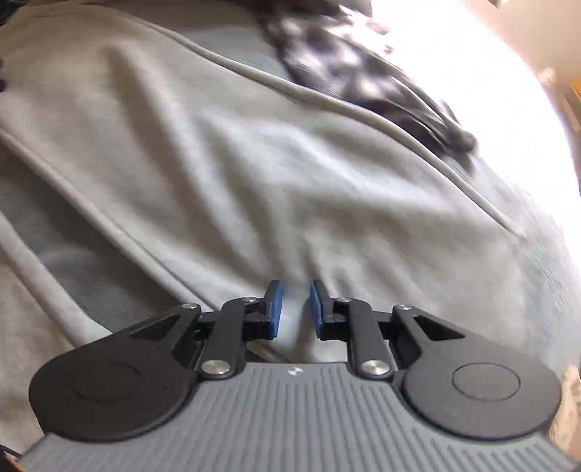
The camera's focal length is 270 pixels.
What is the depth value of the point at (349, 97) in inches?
8.4
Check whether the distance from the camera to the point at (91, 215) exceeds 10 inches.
No.
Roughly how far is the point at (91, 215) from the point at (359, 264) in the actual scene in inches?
6.2
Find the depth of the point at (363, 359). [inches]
2.4
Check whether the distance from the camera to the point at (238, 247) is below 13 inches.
Yes.
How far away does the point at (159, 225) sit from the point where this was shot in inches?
5.3
